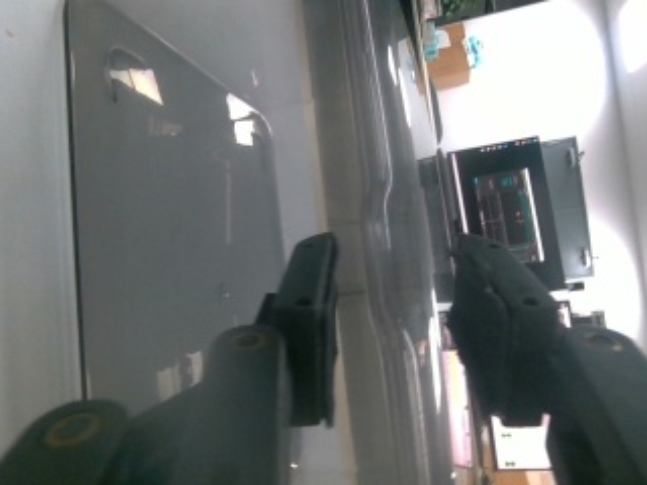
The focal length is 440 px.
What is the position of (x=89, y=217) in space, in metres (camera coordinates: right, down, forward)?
(-0.076, -0.008, 0.150)

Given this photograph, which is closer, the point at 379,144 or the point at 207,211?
the point at 379,144

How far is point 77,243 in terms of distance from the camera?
145 millimetres

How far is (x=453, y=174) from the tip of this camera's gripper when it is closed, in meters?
1.721

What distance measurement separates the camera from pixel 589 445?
0.169 feet

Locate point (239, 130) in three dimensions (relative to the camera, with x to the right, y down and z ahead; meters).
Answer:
(-0.048, -0.066, 0.261)

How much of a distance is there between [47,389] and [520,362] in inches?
5.05

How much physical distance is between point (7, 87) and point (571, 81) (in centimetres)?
436.7

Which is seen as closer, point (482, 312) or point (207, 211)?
point (482, 312)

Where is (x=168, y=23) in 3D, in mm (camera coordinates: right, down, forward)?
(-72, -103, 211)

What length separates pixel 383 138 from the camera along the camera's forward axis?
0.319 feet

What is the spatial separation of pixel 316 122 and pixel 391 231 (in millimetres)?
29

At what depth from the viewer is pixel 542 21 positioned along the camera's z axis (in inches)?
144.95

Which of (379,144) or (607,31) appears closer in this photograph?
(379,144)

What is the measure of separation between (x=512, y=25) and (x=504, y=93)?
0.610m

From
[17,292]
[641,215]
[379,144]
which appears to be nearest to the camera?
[379,144]

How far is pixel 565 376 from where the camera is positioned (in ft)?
0.196

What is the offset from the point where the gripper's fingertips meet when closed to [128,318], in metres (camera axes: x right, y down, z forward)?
(-0.086, 0.020, 0.049)

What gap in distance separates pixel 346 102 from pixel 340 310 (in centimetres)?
4.5

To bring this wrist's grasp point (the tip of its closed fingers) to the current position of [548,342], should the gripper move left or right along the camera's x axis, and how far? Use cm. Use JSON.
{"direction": "right", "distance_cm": 1.9}

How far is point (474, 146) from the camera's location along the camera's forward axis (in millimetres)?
1705

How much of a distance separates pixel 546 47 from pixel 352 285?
4422 mm

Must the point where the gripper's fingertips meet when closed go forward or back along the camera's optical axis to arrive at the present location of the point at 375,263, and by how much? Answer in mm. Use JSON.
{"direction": "back", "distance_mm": 19}

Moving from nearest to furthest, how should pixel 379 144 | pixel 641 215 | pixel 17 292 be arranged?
pixel 379 144, pixel 17 292, pixel 641 215

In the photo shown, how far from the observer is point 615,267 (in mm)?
3601

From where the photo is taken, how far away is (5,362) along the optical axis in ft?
0.398

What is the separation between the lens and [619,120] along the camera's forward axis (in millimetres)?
3544
